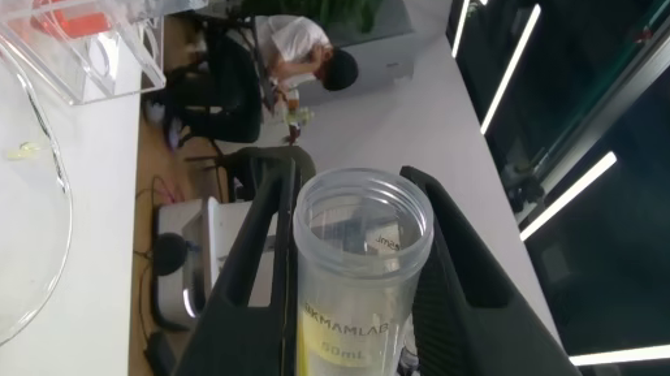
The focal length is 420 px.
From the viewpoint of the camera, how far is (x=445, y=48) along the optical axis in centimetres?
388.4

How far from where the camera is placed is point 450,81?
12.292 feet

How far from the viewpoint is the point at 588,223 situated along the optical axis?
446.3cm

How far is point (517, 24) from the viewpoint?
480.6 cm

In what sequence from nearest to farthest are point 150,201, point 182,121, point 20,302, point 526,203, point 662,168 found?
point 20,302 → point 150,201 → point 182,121 → point 662,168 → point 526,203

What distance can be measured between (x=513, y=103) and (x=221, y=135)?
4058 mm

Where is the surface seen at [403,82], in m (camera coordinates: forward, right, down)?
(3.809, 0.610, -0.936)

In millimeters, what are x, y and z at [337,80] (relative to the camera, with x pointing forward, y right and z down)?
(2158, 12, -547)

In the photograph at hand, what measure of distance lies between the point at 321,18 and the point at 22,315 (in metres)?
2.926

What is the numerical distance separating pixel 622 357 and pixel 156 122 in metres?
5.148

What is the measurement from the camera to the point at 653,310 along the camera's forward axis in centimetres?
394.5

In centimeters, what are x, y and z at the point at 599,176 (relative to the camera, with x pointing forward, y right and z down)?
(421.2, 257.7, -11.3)

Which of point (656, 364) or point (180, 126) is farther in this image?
point (656, 364)

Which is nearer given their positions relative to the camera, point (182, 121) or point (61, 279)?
point (61, 279)

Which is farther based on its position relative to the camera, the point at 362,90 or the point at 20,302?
the point at 362,90

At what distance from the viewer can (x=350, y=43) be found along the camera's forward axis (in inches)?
128.10

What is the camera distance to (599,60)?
382.0 centimetres

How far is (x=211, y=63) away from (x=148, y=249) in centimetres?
95.7

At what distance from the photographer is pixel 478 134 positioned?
3532 mm

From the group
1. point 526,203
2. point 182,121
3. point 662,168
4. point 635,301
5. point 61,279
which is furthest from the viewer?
point 526,203

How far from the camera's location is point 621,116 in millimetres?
3782

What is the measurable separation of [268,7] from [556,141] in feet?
10.057

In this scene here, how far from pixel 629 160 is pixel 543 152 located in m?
0.785
